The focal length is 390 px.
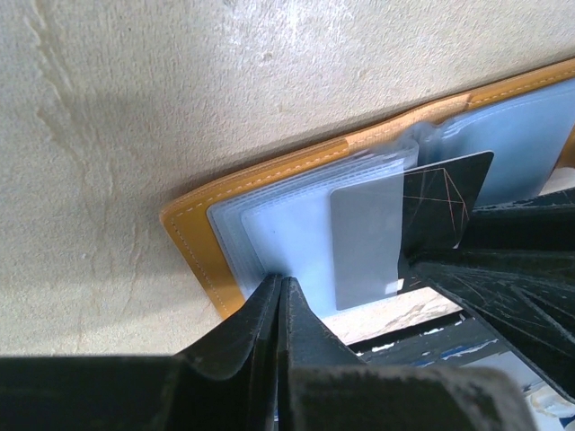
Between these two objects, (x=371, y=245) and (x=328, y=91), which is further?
(x=371, y=245)

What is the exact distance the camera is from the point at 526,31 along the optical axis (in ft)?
0.37

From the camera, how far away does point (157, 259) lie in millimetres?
131

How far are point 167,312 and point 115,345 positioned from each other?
2.8 cm

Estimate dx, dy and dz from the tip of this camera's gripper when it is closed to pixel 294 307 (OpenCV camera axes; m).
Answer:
(0.004, -0.001, -0.043)

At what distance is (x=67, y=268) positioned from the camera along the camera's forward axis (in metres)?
0.12

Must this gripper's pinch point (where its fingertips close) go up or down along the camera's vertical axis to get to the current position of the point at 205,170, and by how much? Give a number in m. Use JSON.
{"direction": "up", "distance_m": 0.038}

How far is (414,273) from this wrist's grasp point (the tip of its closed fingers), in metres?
0.06

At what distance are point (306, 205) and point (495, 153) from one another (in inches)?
2.87

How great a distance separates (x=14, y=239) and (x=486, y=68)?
146 mm

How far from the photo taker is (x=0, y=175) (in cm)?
9.2

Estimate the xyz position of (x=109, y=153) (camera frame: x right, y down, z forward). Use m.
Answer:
(-0.044, -0.015, 0.097)

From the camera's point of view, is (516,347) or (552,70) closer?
(552,70)

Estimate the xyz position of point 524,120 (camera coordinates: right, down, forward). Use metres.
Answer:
(0.082, -0.033, 0.129)

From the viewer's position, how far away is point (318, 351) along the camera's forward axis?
7.6 cm

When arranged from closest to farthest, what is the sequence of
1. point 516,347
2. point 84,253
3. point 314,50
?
point 314,50 → point 84,253 → point 516,347

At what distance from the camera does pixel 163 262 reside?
0.13 m

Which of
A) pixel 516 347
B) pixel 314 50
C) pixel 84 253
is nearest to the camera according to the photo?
pixel 314 50

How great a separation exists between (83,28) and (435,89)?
0.10 m

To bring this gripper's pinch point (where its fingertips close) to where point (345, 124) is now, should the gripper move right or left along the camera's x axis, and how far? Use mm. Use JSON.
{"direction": "right", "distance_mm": 20}

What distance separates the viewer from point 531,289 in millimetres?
128

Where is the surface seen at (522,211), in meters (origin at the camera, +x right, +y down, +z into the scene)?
(0.086, -0.001, 0.138)

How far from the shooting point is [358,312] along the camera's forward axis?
0.22 m

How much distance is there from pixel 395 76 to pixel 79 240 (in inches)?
4.04

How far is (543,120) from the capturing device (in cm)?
13.2

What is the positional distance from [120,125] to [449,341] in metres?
0.32

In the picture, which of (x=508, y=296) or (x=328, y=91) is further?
(x=508, y=296)
